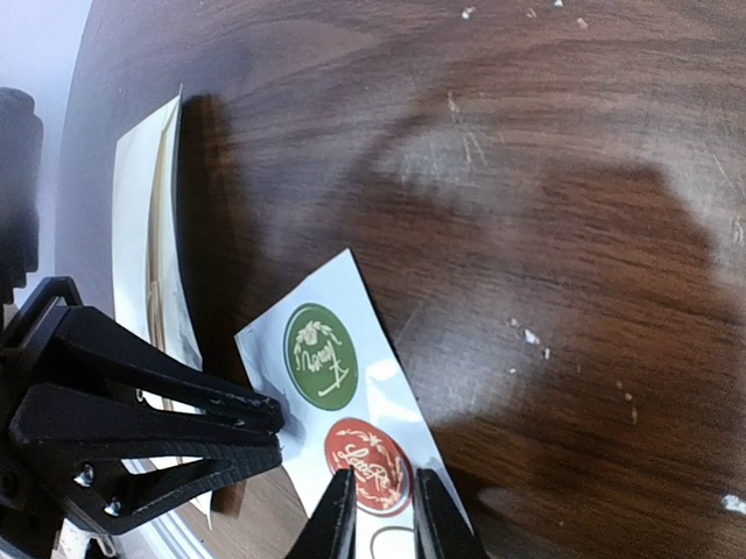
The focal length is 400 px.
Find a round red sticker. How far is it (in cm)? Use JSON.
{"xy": [358, 445], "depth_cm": 10.7}
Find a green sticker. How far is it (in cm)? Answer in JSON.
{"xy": [319, 349], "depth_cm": 11.4}
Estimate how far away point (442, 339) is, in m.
0.089
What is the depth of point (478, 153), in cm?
8.1
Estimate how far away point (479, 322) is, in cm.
8.3
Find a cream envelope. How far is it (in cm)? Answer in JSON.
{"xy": [148, 291], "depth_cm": 18.4}
